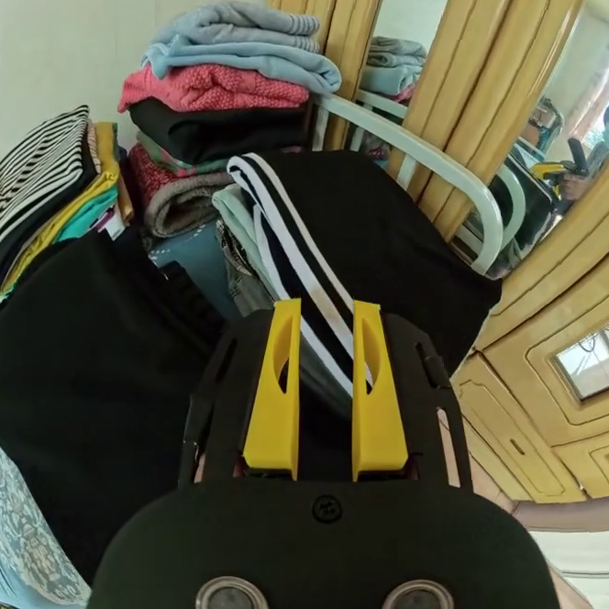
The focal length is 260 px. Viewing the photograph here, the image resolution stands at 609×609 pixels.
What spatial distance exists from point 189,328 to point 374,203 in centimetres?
26.6

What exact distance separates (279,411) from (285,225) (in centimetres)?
20.0

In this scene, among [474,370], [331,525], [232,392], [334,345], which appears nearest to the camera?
[331,525]

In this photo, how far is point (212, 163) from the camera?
17.81 inches

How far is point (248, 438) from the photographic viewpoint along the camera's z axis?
6.4cm

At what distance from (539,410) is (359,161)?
787mm

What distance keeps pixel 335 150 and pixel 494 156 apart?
0.30 meters

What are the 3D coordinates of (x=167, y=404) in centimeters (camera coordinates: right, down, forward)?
(-11.5, 8.2, 18.9)

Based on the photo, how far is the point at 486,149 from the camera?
1.136 ft

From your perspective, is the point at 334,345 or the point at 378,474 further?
the point at 334,345

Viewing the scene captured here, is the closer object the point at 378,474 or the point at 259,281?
the point at 378,474

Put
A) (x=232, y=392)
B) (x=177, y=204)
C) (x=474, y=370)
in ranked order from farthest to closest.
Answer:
(x=474, y=370) > (x=177, y=204) > (x=232, y=392)

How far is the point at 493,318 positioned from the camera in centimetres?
52.5

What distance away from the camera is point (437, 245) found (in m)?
0.32

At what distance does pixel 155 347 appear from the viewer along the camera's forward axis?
0.676 ft

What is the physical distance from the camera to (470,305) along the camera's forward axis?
12.26 inches

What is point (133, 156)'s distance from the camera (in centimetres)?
50.9

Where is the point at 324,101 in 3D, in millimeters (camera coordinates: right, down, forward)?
(33, -439, 457)

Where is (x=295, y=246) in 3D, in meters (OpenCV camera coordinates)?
(-0.008, -0.053, 0.233)

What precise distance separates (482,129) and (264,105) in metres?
0.41

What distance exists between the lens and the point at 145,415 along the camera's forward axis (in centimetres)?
18.0

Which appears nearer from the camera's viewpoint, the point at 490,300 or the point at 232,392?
the point at 232,392

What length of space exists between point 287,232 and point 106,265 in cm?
18.5
